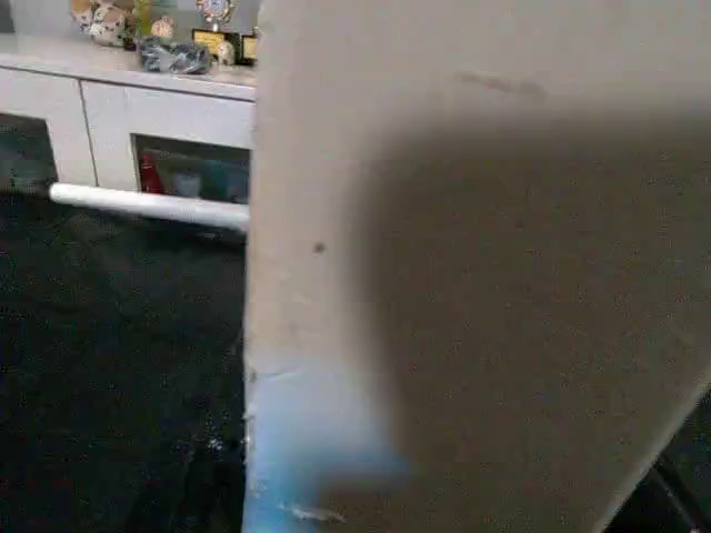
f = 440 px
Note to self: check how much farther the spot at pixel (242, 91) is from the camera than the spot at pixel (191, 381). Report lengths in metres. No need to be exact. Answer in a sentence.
Relative to the camera, the spot at pixel (242, 91) is deeper than the spot at pixel (191, 381) by 0.29 meters.
